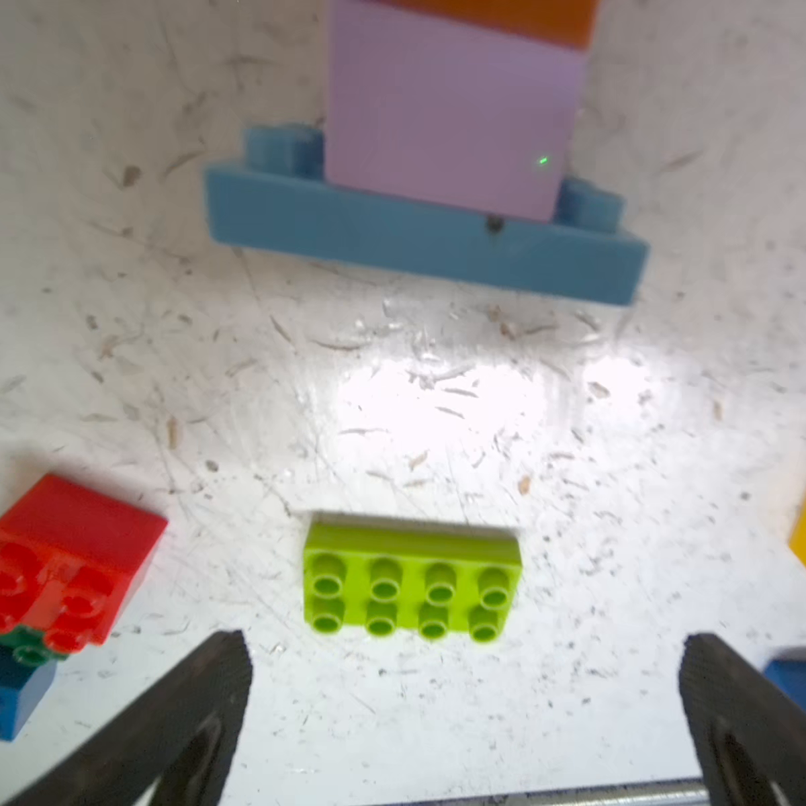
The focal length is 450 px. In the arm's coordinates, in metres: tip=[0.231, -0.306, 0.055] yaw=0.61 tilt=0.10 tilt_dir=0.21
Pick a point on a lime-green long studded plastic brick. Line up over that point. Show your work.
Lime-green long studded plastic brick: pixel (388, 577)
Where the gripper would land: (450, 512)
Error right in the image: about -0.019 m
Error up in the image: about -0.010 m
Image right, in the arm's axes = (cos(yaw), sin(yaw)) = (cos(0.61), sin(0.61)) = (0.820, 0.573)
Image up, in the arm's axes = (-sin(yaw), cos(yaw)) = (-0.573, 0.820)
Move = error right * image right + error up * image up = -0.019 * (0.820, 0.573) + (-0.010) * (-0.573, 0.820) = (-0.010, -0.019) m
Goal = tip + move = (0.231, -0.306) + (-0.010, -0.019) = (0.221, -0.325) m
Distance to move = sqrt((-0.010)^2 + (-0.019)^2) = 0.021 m
Lined up to begin with (within 0.02 m)? 0.021 >= 0.02, so no
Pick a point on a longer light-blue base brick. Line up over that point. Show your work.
Longer light-blue base brick: pixel (276, 208)
Where the gripper would land: (450, 512)
Error right in the image: about -0.025 m
Error up in the image: about 0.082 m
Image right, in the arm's axes = (cos(yaw), sin(yaw)) = (cos(0.61), sin(0.61)) = (0.820, 0.573)
Image up, in the arm's axes = (-sin(yaw), cos(yaw)) = (-0.573, 0.820)
Move = error right * image right + error up * image up = -0.025 * (0.820, 0.573) + 0.082 * (-0.573, 0.820) = (-0.067, 0.053) m
Goal = tip + move = (0.231, -0.306) + (-0.067, 0.053) = (0.164, -0.253) m
Distance to move = sqrt((-0.067)^2 + 0.053^2) = 0.085 m
Lined up to begin with (within 0.02 m)? 0.085 >= 0.02, so no
